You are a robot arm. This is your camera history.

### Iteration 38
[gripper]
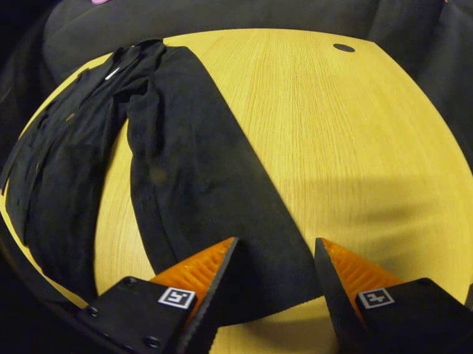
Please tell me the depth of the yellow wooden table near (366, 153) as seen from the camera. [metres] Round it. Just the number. 0.20
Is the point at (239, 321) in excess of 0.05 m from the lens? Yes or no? Yes.

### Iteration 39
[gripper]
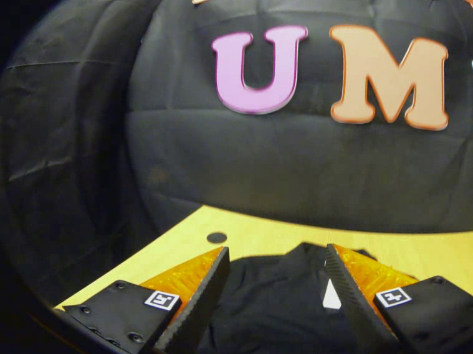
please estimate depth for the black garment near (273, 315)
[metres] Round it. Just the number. 0.27

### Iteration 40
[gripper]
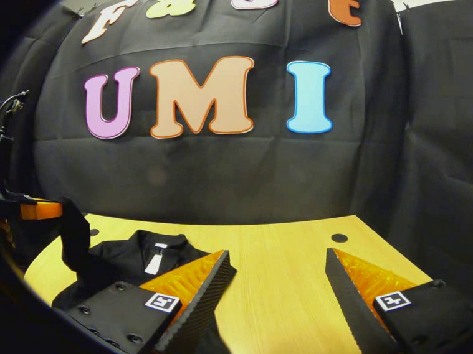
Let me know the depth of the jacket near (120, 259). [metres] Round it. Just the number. 0.48

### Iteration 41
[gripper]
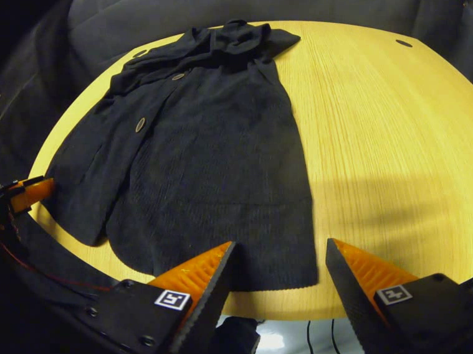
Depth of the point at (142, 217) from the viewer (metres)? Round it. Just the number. 0.16
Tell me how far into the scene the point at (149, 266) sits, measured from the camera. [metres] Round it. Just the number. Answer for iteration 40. 0.47
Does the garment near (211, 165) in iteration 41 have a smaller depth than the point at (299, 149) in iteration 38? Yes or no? Yes.
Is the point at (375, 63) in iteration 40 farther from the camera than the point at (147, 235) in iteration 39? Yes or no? No.
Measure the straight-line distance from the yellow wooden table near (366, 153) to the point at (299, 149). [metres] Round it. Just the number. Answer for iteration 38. 0.08
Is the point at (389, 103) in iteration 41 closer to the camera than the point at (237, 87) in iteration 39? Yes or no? Yes.
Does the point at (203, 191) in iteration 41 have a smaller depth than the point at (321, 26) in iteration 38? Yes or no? Yes.
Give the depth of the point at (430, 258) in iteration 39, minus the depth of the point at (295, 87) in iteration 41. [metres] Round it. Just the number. 0.07
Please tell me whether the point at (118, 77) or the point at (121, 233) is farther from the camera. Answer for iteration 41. point at (118, 77)
